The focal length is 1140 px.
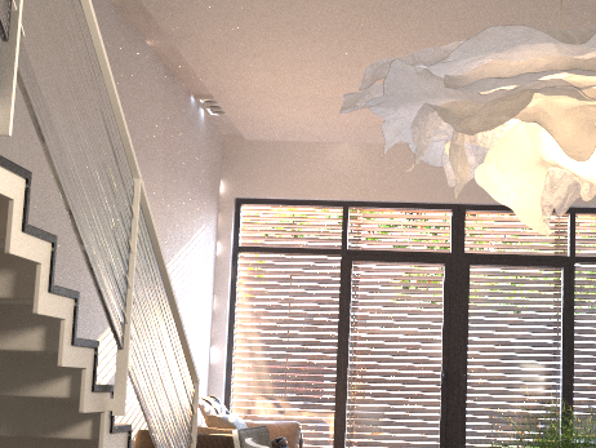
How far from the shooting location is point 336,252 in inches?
454

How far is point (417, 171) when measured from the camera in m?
11.4

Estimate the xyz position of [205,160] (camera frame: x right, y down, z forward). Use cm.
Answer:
(-87, -60, 1092)

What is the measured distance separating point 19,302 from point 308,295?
7503 millimetres

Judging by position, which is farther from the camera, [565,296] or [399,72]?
[565,296]

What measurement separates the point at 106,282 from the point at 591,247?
25.4ft

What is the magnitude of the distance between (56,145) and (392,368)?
7.87m

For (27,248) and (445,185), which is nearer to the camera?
(27,248)

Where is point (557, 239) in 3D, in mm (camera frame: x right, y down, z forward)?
(2615, 156, 11350)

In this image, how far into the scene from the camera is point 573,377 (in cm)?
1107

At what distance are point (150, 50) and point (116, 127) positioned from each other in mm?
4317

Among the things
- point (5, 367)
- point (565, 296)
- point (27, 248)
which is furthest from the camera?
point (565, 296)

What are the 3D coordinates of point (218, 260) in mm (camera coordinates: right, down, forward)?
(-791, 363, 11553)

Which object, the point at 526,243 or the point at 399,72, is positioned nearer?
the point at 399,72

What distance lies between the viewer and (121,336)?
4740 mm

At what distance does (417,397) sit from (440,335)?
2.15 feet

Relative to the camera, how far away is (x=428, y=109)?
9.34ft

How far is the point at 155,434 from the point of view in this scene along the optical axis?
5.35 m

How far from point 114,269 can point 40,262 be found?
2.28 ft

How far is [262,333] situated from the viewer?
1157 centimetres

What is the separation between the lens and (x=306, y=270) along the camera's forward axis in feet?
38.1

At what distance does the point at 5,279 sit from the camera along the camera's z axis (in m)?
3.99

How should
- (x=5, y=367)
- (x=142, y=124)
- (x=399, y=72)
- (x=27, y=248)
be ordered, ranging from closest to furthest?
(x=399, y=72)
(x=27, y=248)
(x=5, y=367)
(x=142, y=124)
